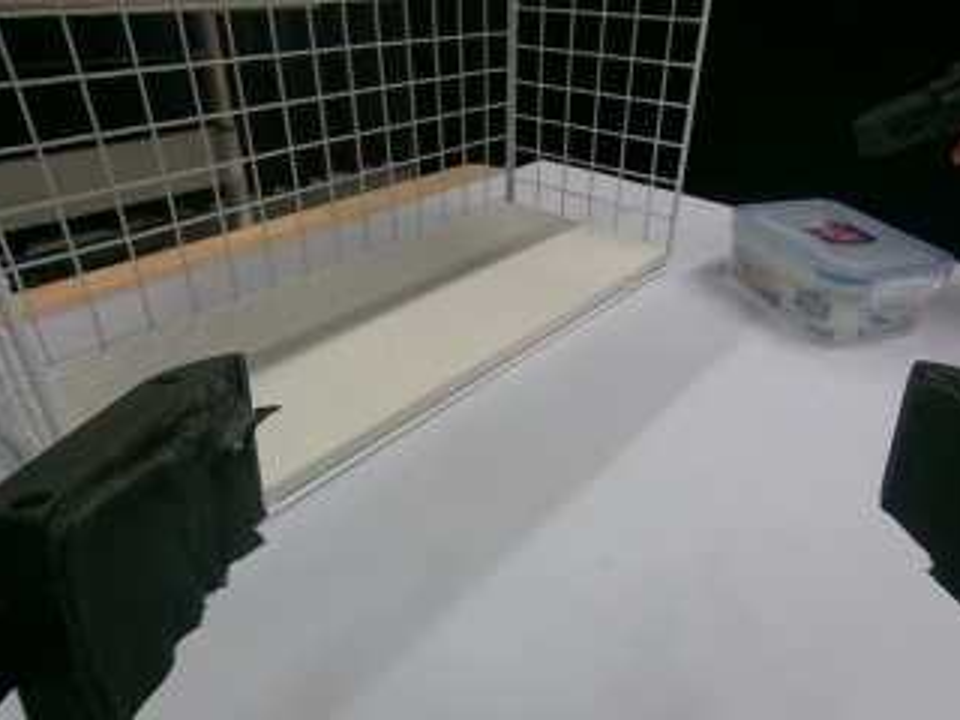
Prompt: Let me know whether the container at 841,268 exceeds 3 inches in width.
Response: yes

